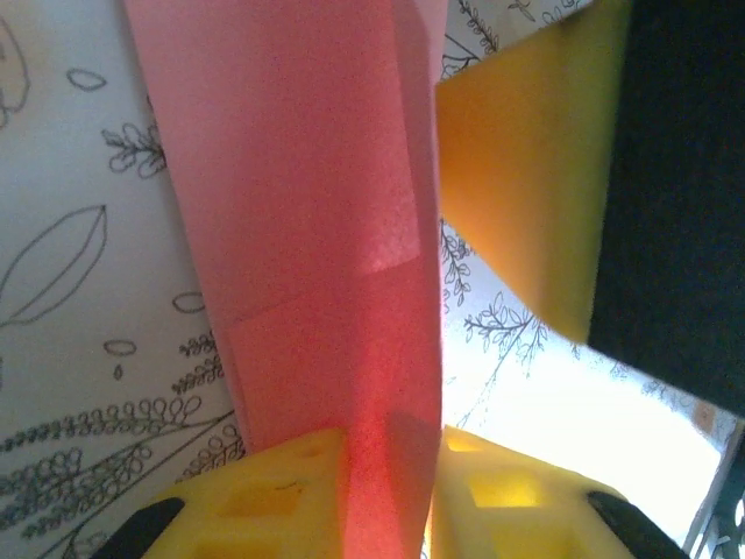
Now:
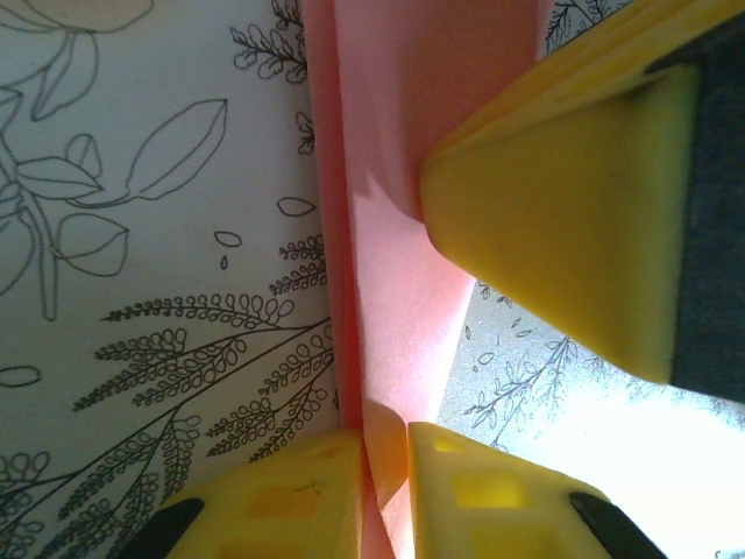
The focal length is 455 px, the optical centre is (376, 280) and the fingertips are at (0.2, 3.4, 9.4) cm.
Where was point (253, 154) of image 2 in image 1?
[140, 256]
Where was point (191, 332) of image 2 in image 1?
[87, 450]
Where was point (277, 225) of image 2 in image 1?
[174, 324]
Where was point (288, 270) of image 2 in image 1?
[191, 367]
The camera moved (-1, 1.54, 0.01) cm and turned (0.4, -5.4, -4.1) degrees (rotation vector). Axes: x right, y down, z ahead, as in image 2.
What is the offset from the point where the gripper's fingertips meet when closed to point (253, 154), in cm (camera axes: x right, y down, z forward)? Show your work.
In image 1: (140, 256)
Lens distortion: small
Without the rotation = (140, 256) rotated by (-0.4, 5.4, 4.1) degrees = (194, 246)
Parallax in y = 246 - 154 = 92 px
Pixels from centre = 246 - 280 = -34 px
Depth = (focal length · move down - pixels from centre · move ahead) / parallax = (455 · 1.54 - (-34) · 0.01) / 92 = (700.7 - (-0.34)) / 92 = 701.04 / 92 = 7.6 cm
Right of the camera = (x - centre x) · depth / focal length = (253 - 376) · 7.6 / 455 = -2.1 cm
Down from the camera = (y - centre y) · depth / focal length = (154 - 280) · 7.6 / 455 = -2.1 cm
From the fingertips = (right, down, depth) - fingertips = (-2.1, -2.1, 7.6) - (0.2, 3.4, 9.4) = (-2.3, -5.5, -1.8) cm
Between the fingers? no
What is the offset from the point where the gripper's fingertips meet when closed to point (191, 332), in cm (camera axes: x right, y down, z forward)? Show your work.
In image 1: (87, 450)
Lens distortion: small
Without the rotation = (87, 450) rotated by (-0.4, 5.4, 4.1) degrees = (133, 426)
Parallax in y = 426 - 332 = 94 px
Pixels from centre = 426 - 280 = 146 px
Depth = (focal length · move down - pixels from centre · move ahead) / parallax = (455 · 1.54 - 146 · 0.01) / 94 = (700.7 - 1.46) / 94 = 699.24 / 94 = 7.4 cm
Right of the camera = (x - centre x) · depth / focal length = (191 - 376) · 7.4 / 455 = -3.0 cm
Down from the camera = (y - centre y) · depth / focal length = (332 - 280) · 7.4 / 455 = 0.8 cm
From the fingertips = (right, down, depth) - fingertips = (-3.0, 0.8, 7.4) - (0.2, 3.4, 9.4) = (-3.2, -2.6, -2.0) cm
Between the fingers? no
